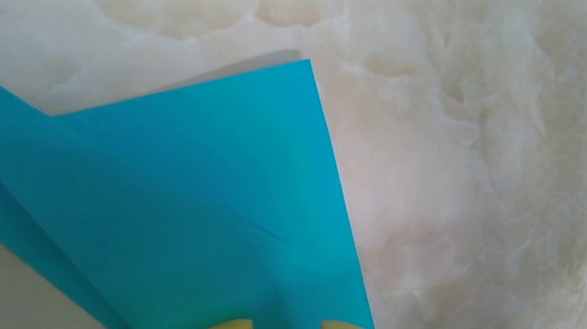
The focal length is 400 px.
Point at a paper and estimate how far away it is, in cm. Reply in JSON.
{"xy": [182, 210], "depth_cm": 8.3}
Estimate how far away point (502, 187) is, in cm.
16.2
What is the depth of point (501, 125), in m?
0.159
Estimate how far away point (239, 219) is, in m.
0.091
